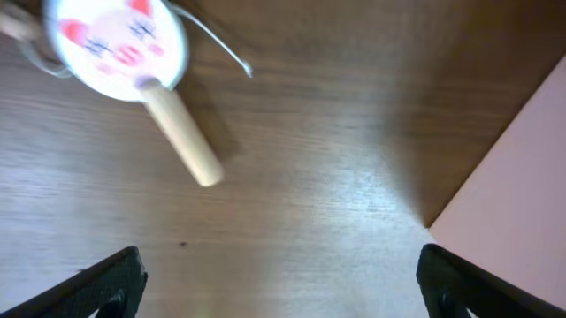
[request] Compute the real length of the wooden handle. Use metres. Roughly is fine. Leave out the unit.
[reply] 0.06
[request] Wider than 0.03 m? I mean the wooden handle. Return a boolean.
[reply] false
